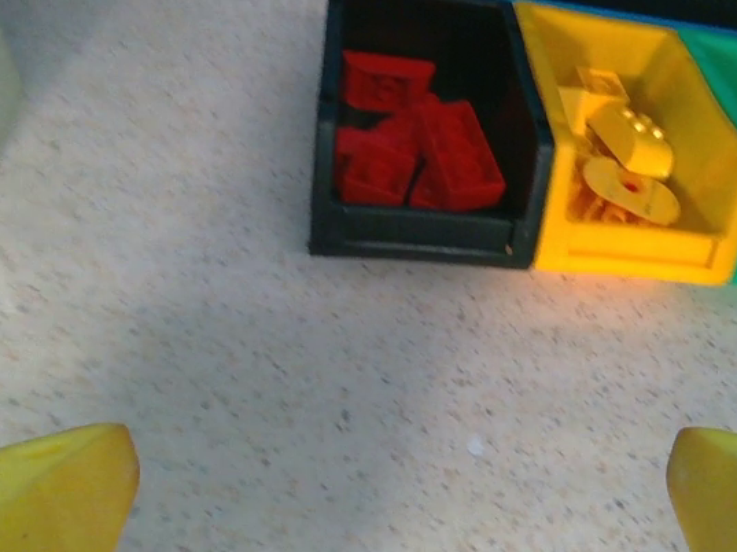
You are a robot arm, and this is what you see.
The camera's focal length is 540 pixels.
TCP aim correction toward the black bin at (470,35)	right by 45 millimeters, then up by 45 millimeters
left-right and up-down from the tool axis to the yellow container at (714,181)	right by 184 millimeters, then down by 28 millimeters
